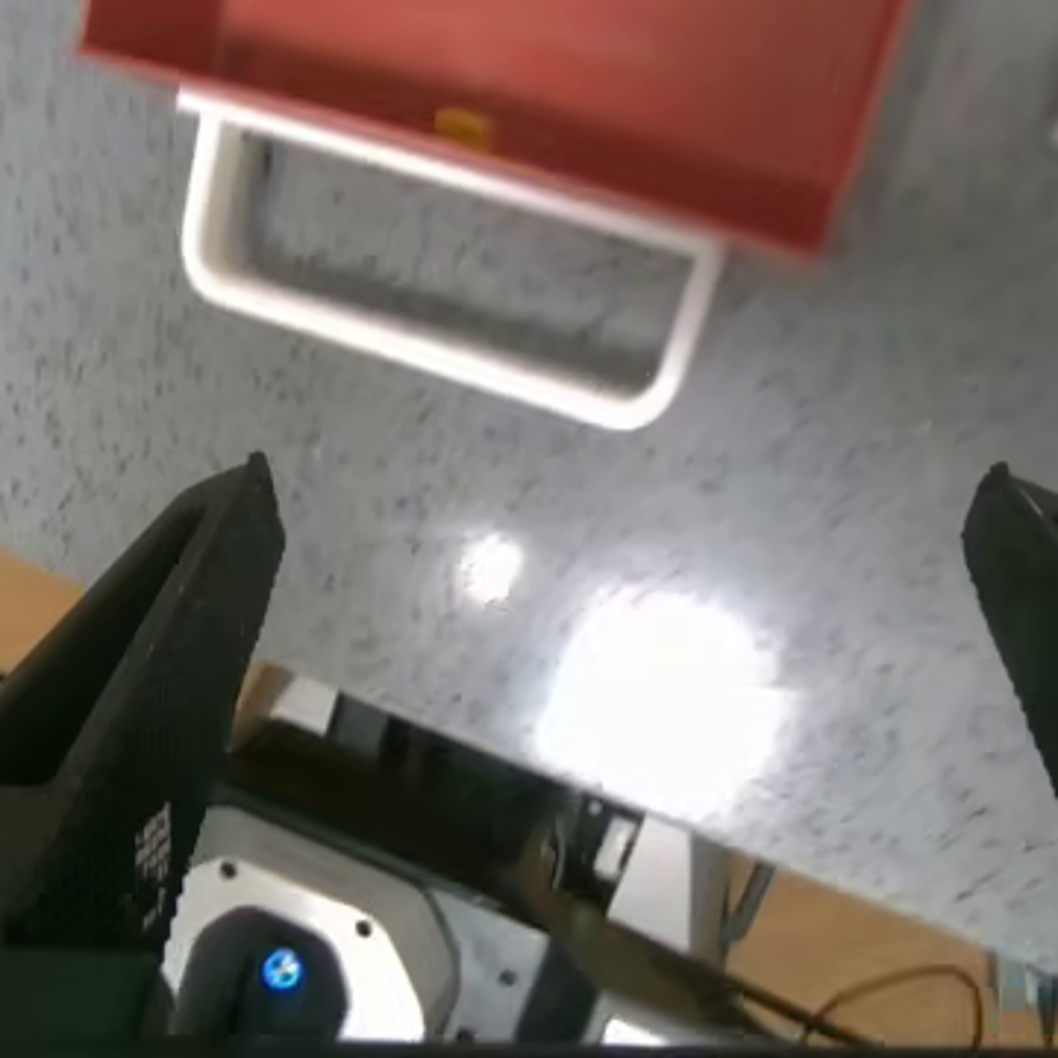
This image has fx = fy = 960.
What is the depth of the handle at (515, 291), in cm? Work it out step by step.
Actual size: about 14.9 cm
Endpoints: (185, 198), (697, 342)
Size in pixels = sqrt((697 - 185)^2 + (342 - 198)^2) = 532 px
Distance from the camera = focal length * actual size / size in pixels = 960 * 14.9 / 532 = 26.9 cm
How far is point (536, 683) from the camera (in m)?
0.311
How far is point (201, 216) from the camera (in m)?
0.269
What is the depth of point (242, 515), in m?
0.111
